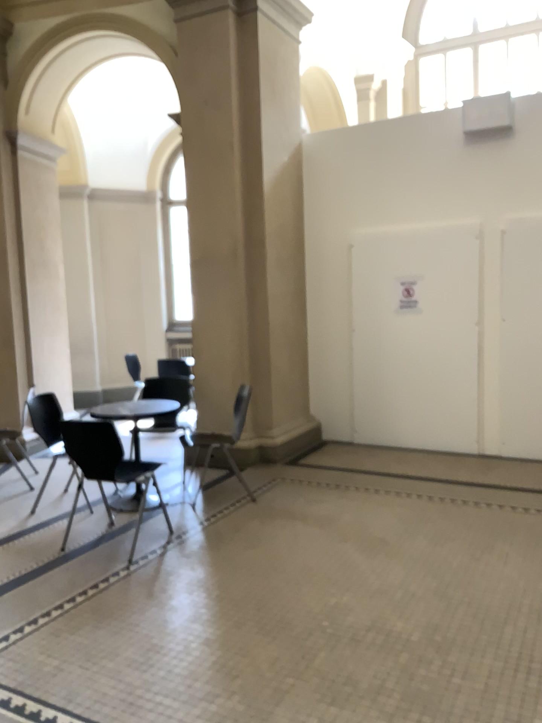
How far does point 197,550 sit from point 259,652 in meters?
1.15

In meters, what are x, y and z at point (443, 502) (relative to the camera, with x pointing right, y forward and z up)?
(1.21, 4.32, -1.01)

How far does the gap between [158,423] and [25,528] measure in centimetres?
112

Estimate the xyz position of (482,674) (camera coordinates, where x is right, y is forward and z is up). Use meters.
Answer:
(0.81, 2.35, -1.22)

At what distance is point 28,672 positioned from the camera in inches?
96.3

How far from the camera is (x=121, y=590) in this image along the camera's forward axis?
316 centimetres

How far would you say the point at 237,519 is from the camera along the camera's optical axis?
411cm

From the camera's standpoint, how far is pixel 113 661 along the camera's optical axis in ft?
8.27

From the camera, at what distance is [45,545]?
12.5ft

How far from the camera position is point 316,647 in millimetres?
2576

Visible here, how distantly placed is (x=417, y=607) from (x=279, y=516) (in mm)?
1425

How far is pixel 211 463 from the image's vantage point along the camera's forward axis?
16.4ft

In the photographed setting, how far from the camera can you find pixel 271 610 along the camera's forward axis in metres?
2.90

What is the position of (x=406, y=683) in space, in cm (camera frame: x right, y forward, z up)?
(51, 232, -123)

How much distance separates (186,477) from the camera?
14.8 feet
